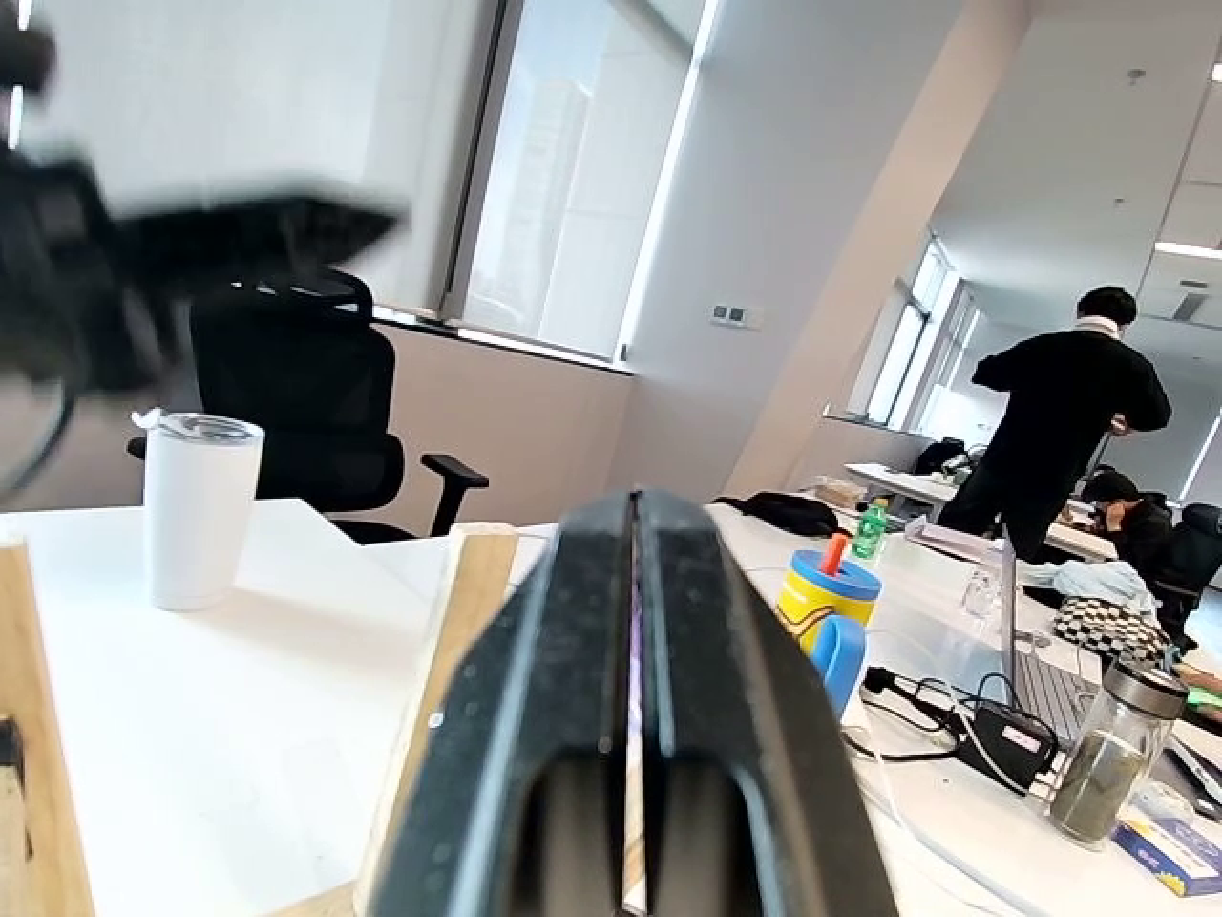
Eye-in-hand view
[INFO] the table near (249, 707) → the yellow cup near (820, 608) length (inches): 18.6
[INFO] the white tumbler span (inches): 7.2
